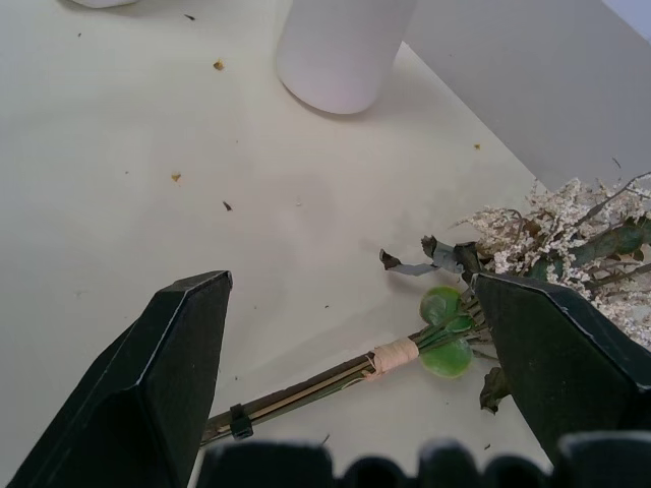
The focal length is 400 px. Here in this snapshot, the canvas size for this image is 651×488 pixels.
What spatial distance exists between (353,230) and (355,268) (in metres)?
0.028

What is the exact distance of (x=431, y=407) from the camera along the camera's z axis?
21.4 centimetres

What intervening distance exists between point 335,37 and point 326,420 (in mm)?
216

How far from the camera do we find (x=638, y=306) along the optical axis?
0.197 meters

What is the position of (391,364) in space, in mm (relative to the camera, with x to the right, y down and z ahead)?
(36, 62, 205)

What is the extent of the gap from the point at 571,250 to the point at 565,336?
0.516 feet

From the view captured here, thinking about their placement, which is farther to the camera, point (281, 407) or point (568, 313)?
point (281, 407)

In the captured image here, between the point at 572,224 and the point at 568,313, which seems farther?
the point at 572,224

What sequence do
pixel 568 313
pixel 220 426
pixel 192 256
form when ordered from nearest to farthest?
pixel 568 313 → pixel 220 426 → pixel 192 256

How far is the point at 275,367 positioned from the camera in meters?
0.194

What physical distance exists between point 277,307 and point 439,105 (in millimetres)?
268

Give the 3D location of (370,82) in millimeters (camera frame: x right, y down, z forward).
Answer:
(36, -115, 286)

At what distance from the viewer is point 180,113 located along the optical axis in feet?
0.833

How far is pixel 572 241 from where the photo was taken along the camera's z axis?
20.4cm

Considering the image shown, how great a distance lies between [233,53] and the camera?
0.985ft

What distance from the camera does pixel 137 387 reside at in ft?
0.191

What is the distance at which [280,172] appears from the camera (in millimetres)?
261

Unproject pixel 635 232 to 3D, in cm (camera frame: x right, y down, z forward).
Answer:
(15.8, -0.5, 19.9)

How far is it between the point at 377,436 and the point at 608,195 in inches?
7.03

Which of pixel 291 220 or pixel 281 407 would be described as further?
pixel 291 220

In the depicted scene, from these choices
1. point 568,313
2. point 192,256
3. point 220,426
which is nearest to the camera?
point 568,313

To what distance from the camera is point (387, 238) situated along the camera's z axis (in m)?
0.265

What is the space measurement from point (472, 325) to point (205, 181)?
0.552ft
